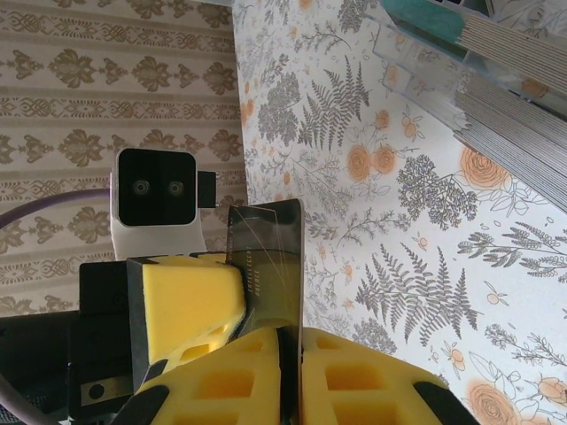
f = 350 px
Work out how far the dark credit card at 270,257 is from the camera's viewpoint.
0.095 m
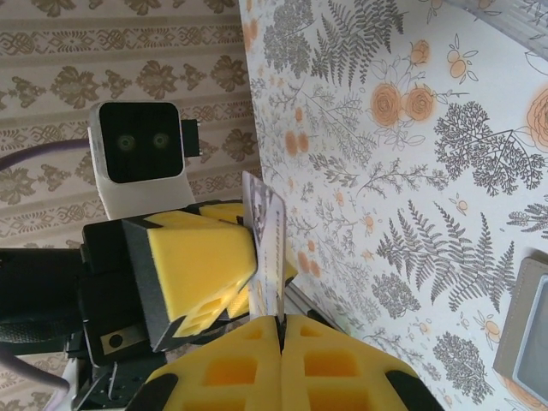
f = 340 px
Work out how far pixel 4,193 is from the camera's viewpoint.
0.554 m
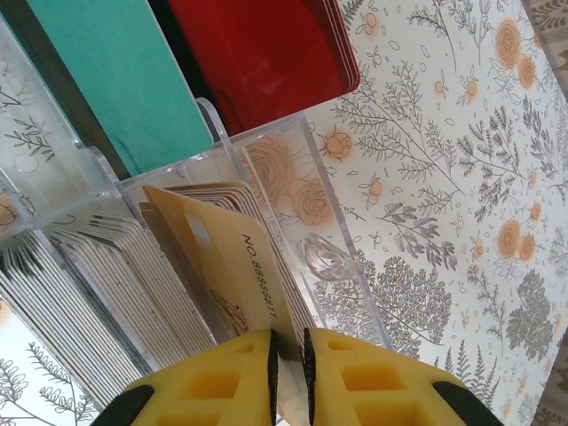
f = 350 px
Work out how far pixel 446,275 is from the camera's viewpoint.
0.298 m
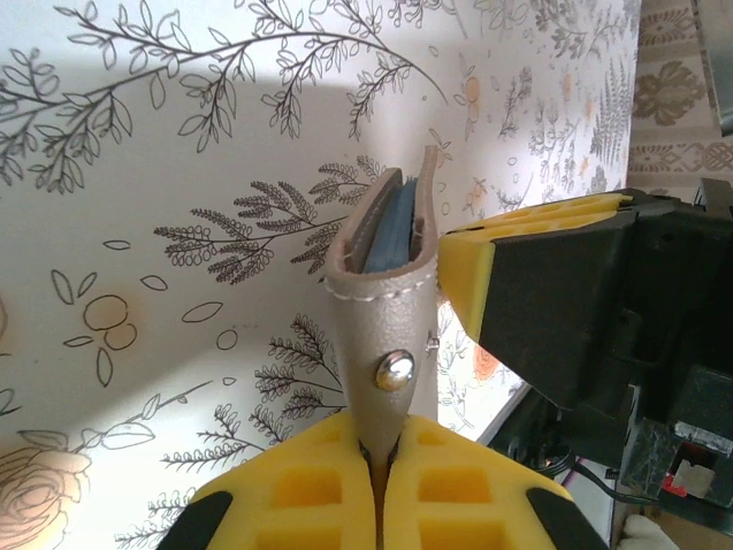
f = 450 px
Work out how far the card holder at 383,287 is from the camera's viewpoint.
0.062 m
